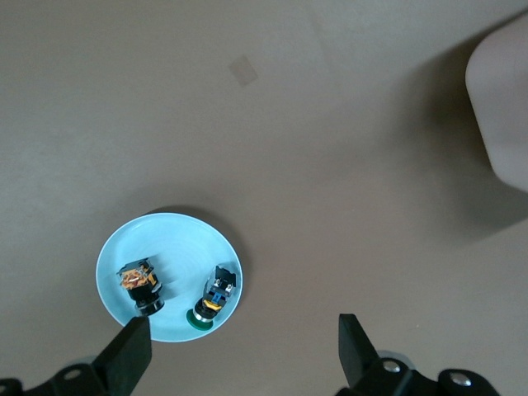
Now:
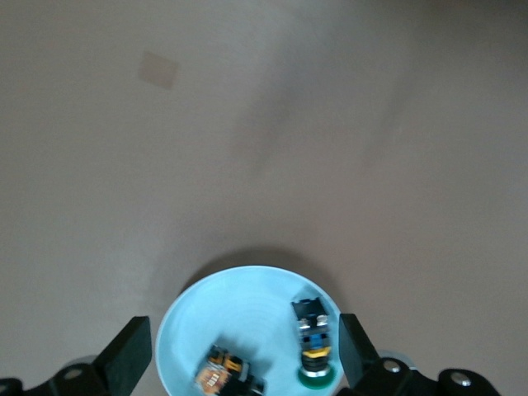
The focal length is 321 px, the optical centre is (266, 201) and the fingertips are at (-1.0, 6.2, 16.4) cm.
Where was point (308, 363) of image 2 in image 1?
[201, 308]
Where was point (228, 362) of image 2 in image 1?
[150, 275]
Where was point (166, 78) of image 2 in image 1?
[244, 79]
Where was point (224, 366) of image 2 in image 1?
[147, 275]
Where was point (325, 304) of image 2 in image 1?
[237, 280]
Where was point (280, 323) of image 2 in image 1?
[200, 274]
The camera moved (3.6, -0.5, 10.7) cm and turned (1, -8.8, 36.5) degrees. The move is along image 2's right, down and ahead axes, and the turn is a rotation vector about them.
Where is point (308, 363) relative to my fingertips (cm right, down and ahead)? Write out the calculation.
Same point in image 1: (201, 308)
Lens distortion: small
With the camera's turn undone = (201, 308) rotated by (-1, 8.8, -36.5) degrees = (326, 316)
Parallax in y = 316 − 363 = -47 px
Pixels from centre = 316 − 201 = 115 px
Depth = (focal length × move down − pixels from centre × move ahead) / parallax = (321 × (-0.5) − 115 × 10.7) / (-47) = (-160.5 − 1230.5) / (-47) = -1391 / (-47) = 29.6 cm
Right of the camera ≈ 3.9 cm
Down from the camera ≈ 15.1 cm
Offset = (right, down, depth) − fingertips = (3.9, 15.1, 29.6) − (-1.0, 6.2, 16.4) = (4.9, 8.9, 13.2) cm
Would the fingertips close on that exact spot? no
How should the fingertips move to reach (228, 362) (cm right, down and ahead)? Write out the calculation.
Same point in image 1: (150, 275)
Lens distortion: small
With the camera's turn undone = (150, 275) rotated by (-1, 8.8, -36.5) degrees = (265, 317)
Parallax in y = 317 − 362 = -45 px
Pixels from centre = 317 − 201 = 116 px
Depth = (focal length × move down − pixels from centre × move ahead) / parallax = (321 × (-0.5) − 116 × 10.7) / (-45) = (-160.5 − 1241.2) / (-45) = -1401.7 / (-45) = 31.1 cm
Right of the camera ≈ -3.7 cm
Down from the camera ≈ 15.8 cm
Offset = (right, down, depth) − fingertips = (-3.7, 15.8, 31.1) − (-1.0, 6.2, 16.4) = (-2.7, 9.6, 14.7) cm
Would the fingertips close on that exact spot? no
